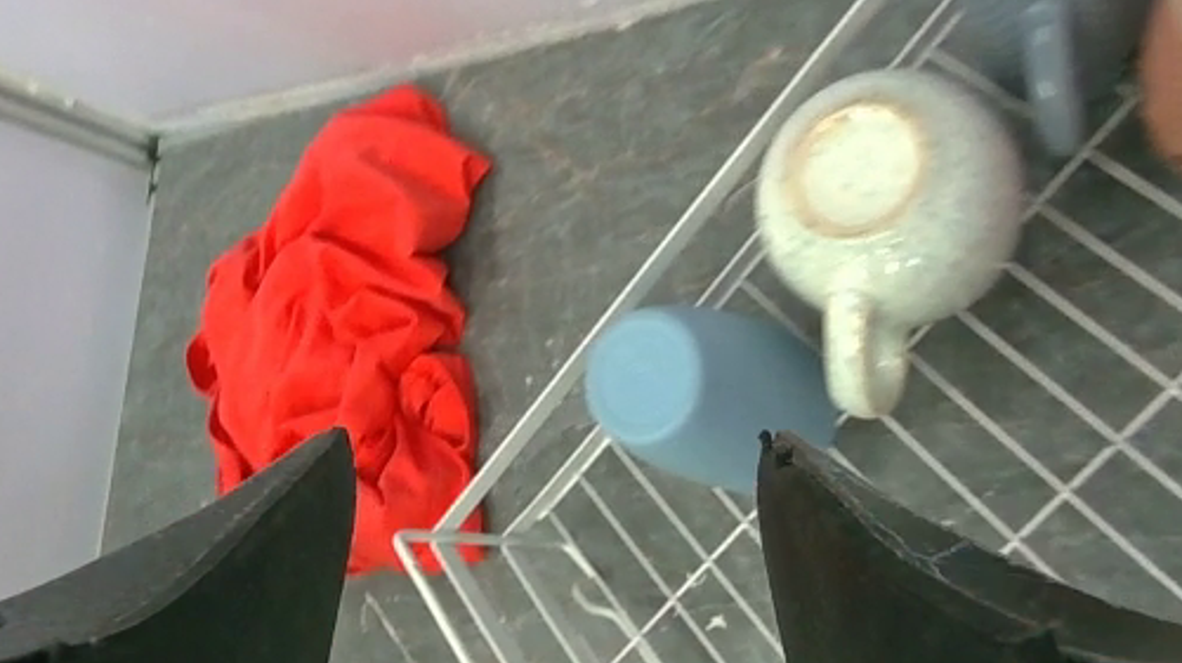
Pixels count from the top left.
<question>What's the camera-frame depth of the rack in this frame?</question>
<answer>0.383 m.</answer>
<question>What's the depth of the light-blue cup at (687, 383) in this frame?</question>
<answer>0.330 m.</answer>
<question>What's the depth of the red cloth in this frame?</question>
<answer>0.622 m.</answer>
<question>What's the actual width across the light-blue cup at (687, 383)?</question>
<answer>0.066 m.</answer>
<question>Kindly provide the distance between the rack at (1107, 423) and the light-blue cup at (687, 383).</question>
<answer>0.192 m.</answer>
